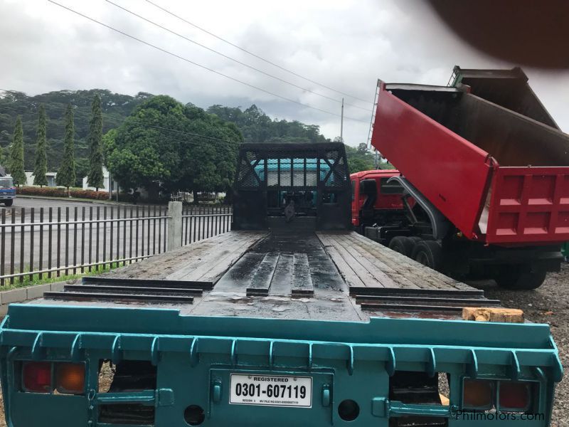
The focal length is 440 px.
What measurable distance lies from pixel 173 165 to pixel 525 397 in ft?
105

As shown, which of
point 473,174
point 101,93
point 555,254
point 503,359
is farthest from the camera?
point 101,93

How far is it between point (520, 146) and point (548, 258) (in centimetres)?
171

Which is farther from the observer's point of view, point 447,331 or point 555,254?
point 555,254

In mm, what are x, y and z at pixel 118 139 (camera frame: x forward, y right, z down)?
(32969, -12559, -5567)

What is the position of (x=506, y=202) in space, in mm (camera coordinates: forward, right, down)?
(5090, 2595, -129)

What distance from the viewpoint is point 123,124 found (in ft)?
111

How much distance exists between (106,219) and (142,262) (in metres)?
4.52

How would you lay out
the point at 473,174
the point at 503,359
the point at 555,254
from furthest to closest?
the point at 555,254 > the point at 473,174 > the point at 503,359

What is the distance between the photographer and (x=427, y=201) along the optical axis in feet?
22.5

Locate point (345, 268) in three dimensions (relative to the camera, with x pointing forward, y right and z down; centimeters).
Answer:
(325, 45, 41)

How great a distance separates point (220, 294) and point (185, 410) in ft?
2.22

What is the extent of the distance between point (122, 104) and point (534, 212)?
80588mm

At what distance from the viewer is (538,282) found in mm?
7117

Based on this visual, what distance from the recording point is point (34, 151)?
54781 mm

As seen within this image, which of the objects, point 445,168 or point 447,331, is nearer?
point 447,331

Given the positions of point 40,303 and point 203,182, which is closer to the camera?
point 40,303

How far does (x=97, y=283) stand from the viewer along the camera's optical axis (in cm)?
249

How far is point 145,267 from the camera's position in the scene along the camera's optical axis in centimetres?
317

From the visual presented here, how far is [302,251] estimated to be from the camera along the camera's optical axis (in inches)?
168

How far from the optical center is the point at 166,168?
32.0 meters

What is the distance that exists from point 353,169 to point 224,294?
27368mm

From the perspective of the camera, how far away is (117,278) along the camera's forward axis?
254 centimetres
